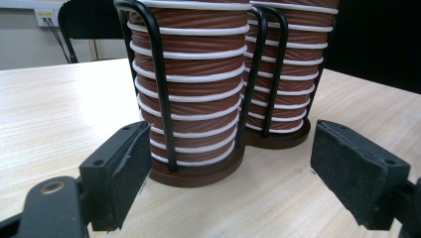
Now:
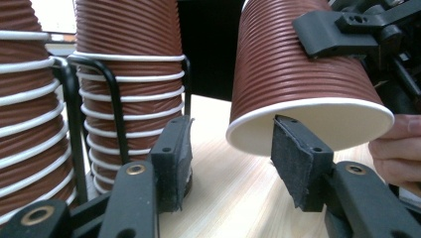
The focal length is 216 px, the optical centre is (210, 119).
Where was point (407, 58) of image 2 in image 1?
out of view
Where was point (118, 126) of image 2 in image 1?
[277, 68]
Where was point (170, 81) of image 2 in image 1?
[322, 33]
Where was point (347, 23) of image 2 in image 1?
moved
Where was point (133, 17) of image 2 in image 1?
out of view
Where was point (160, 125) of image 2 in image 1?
[305, 72]
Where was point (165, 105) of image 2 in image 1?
[313, 55]
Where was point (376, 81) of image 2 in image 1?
out of view
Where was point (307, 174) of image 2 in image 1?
on the gripper
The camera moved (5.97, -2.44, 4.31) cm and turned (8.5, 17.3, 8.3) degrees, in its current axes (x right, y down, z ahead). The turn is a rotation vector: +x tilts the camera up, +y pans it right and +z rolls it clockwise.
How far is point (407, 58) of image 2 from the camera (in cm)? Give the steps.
Match in image 1: out of view, so can't triangulate
Estimated depth ≈ 13.9 cm
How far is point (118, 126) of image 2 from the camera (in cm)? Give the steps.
Match in image 1: (277, 68)
Lens distortion: small
Corrected for the turn = (277, 68) rotated by (-8.5, -17.3, -8.3) degrees = (204, 98)
Parallax in x = 204 - 118 = 86 px
Pixels from centre = 204 - 210 = -6 px
Depth = (focal length * move right - pixels from centre * move ahead) / parallax = (216 * 5.97 - (-6) * 4.31) / 86 = (1289.52 - (-25.86)) / 86 = 1315.38 / 86 = 15.3 cm
